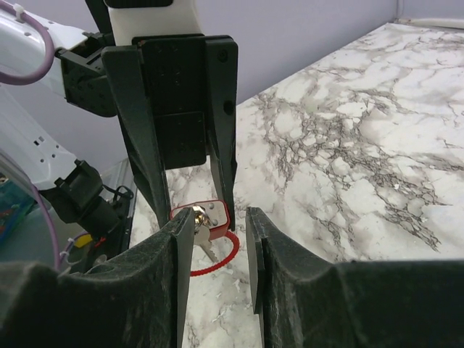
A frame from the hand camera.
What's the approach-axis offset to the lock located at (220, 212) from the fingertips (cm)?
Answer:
1.0 centimeters
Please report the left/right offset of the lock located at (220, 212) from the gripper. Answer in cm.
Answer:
0.1 centimeters left
